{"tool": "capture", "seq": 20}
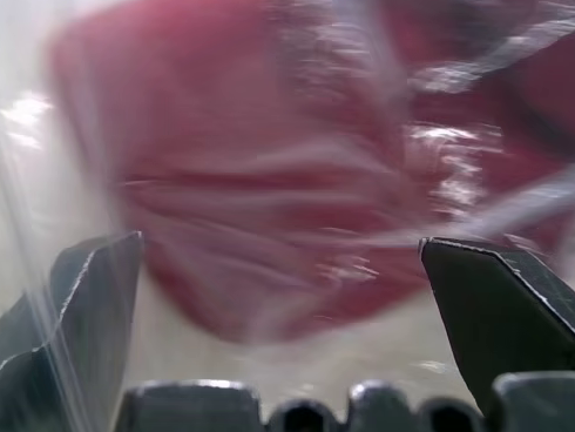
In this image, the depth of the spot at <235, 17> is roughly 14.9 cm.
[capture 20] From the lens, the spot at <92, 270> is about 7.2 cm away.
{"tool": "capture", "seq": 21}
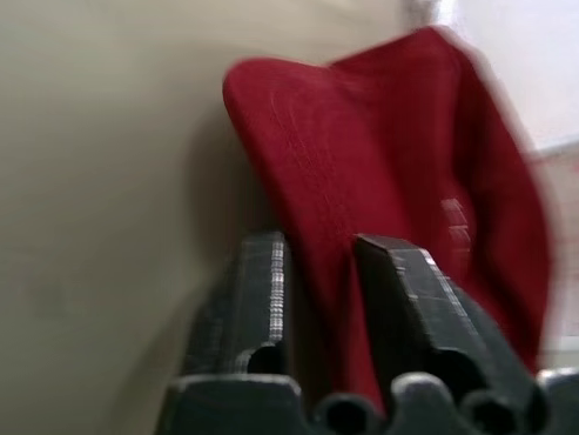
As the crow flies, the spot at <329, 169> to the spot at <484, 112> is 11.6 cm.
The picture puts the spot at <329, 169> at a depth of 13.1 cm.
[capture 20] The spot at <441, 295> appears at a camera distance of 10.1 cm.
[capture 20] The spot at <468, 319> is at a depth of 8.9 cm.
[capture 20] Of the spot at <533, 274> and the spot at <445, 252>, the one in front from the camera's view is the spot at <533, 274>.
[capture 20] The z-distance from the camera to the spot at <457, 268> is 9.1 cm.
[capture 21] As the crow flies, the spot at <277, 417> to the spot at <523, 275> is 17.7 cm.
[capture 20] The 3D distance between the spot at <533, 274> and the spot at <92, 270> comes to 7.0 cm.
